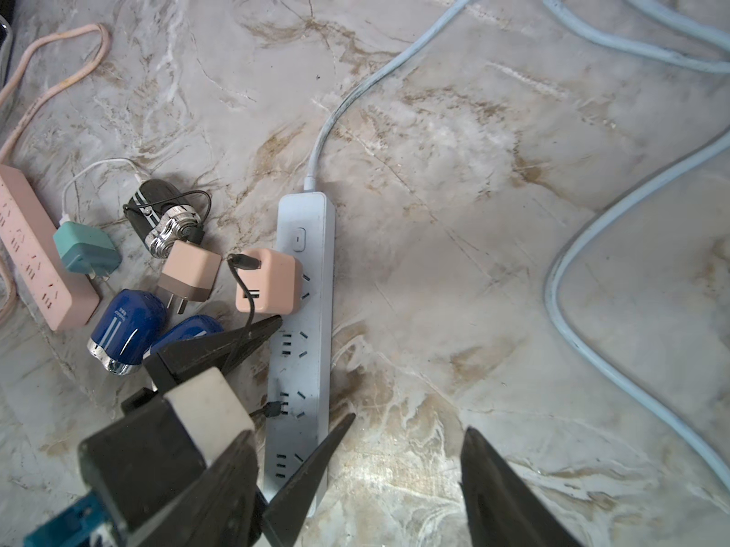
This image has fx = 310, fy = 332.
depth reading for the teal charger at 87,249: 29.7cm.
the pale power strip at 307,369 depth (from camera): 23.9cm.
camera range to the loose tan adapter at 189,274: 27.3cm.
